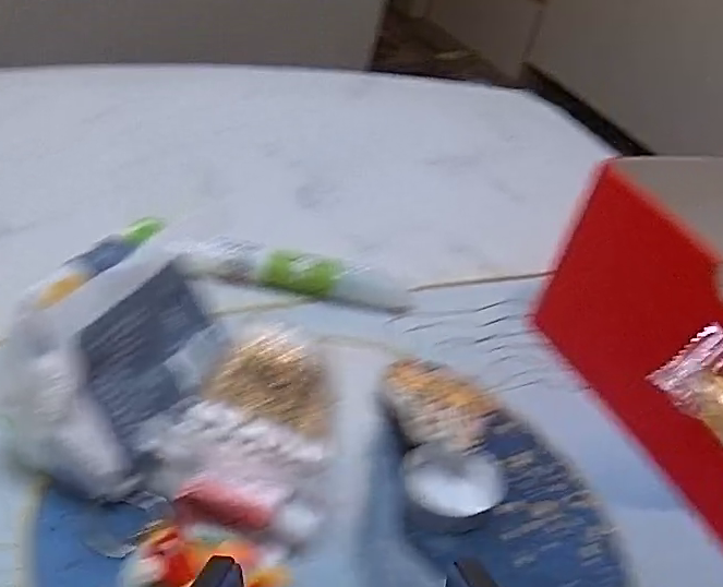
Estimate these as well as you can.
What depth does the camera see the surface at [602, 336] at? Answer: Depth: 41.5 centimetres.
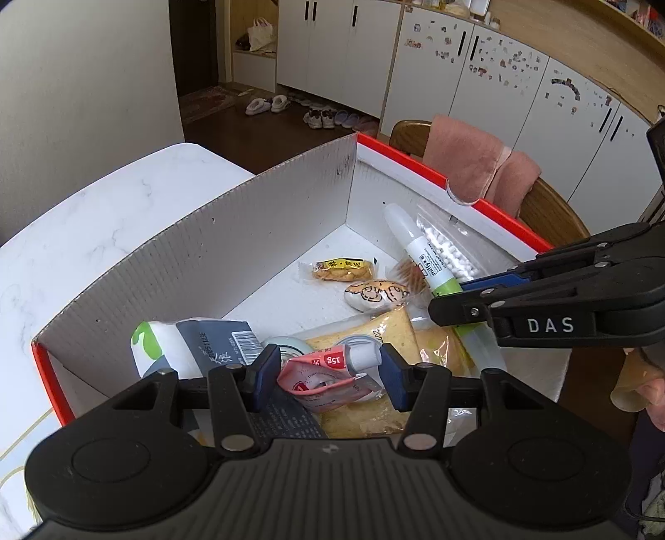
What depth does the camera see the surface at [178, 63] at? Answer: Depth: 200.0 centimetres.
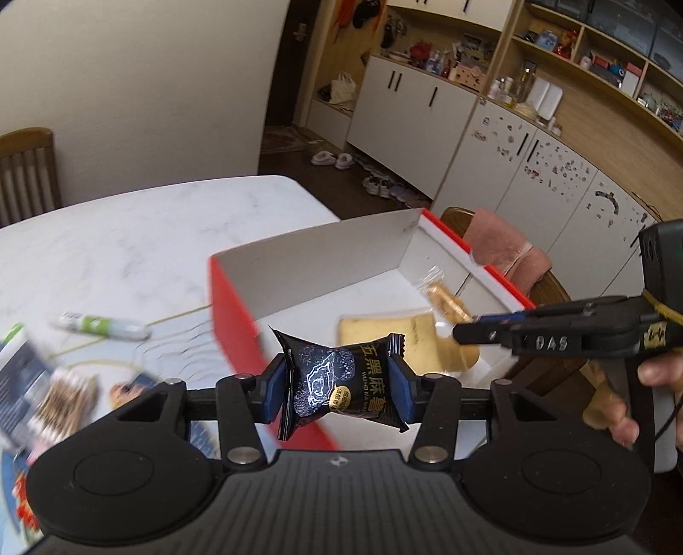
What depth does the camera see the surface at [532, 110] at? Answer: Depth: 146.0 centimetres.
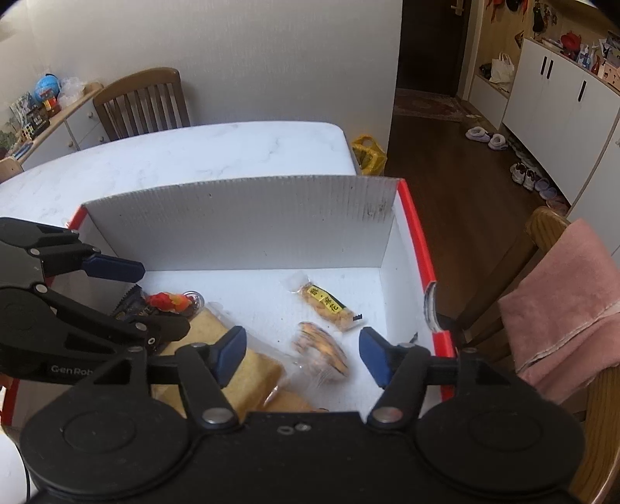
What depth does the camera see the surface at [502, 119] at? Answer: Depth: 171.6 centimetres.
